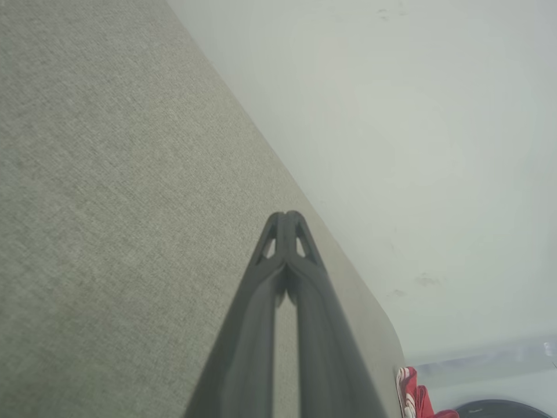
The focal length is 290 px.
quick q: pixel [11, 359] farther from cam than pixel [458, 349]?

Nope

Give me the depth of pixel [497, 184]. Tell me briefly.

Seen from the camera, pixel [497, 184] lies at a depth of 62.9 cm.

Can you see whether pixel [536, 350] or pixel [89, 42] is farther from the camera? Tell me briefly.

Between pixel [536, 350] and pixel [89, 42], the greater distance from the camera belongs to pixel [536, 350].

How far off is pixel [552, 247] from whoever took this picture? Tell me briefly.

Pixel [552, 247] appears at a camera distance of 71.1 cm.

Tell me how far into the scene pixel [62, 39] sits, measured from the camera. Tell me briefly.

In this image, the depth of pixel [62, 39] is roughly 19.7 cm.

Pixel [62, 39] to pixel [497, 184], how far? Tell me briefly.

The straight-line distance between pixel [62, 39] and pixel [497, 184] is 80.4 cm.

